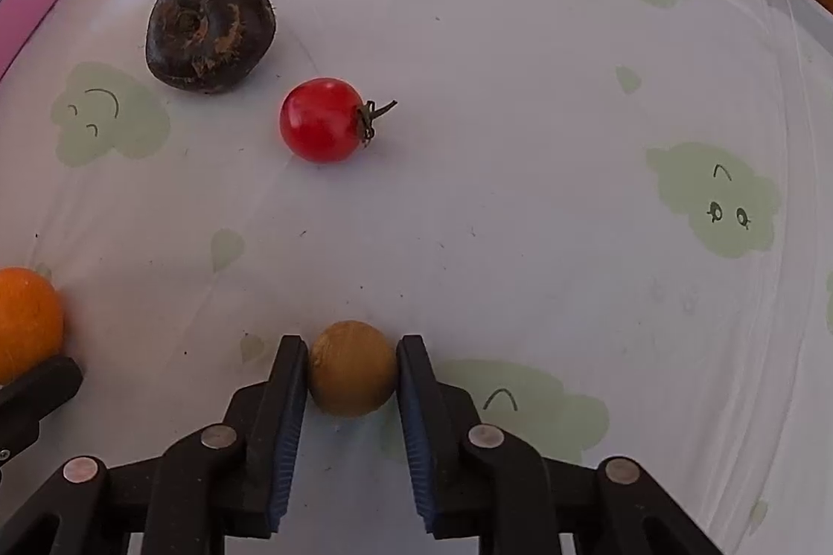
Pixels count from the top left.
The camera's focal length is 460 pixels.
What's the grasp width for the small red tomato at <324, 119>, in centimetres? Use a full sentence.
To fit around the small red tomato at <324, 119>, the fingers should spread 2.8 cm.
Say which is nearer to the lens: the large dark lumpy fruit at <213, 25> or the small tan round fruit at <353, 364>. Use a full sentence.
Between the large dark lumpy fruit at <213, 25> and the small tan round fruit at <353, 364>, the one more in the foreground is the small tan round fruit.
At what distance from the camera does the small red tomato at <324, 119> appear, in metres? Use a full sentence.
The camera sees the small red tomato at <324, 119> at a depth of 0.126 m.
